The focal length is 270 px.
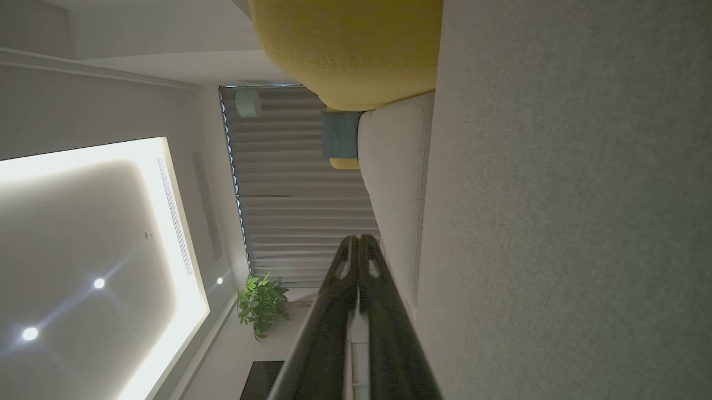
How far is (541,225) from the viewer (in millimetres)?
164

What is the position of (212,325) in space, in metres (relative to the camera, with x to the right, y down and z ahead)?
(-2.013, 1.450, 3.803)

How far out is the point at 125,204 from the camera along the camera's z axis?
2.468m

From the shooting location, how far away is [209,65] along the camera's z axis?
2104 millimetres

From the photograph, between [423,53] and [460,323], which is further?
[423,53]

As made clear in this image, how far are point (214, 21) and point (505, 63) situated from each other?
6.484 ft

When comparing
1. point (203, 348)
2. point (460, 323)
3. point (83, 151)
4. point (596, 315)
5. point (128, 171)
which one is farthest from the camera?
point (203, 348)

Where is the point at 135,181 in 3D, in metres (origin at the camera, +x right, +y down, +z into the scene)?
(-2.106, -0.392, 2.567)

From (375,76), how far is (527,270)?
469mm

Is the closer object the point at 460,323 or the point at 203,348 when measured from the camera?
the point at 460,323

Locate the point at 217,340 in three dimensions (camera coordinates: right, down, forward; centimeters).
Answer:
(-184.0, 156.4, 359.6)

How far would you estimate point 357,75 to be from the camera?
1.694ft

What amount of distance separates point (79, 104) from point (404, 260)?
2747 mm

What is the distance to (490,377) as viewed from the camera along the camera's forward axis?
223 mm

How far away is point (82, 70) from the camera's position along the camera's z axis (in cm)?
190.3

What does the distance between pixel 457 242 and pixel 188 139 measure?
3.912 meters

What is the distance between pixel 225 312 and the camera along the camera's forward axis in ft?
13.551

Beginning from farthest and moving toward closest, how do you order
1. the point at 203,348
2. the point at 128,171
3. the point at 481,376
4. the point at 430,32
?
the point at 203,348, the point at 128,171, the point at 430,32, the point at 481,376

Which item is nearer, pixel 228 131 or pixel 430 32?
pixel 430 32

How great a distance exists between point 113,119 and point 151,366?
245.7cm

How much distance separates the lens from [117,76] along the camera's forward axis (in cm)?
216.9

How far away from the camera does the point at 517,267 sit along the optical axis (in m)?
0.186

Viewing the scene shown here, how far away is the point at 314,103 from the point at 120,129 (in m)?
2.067
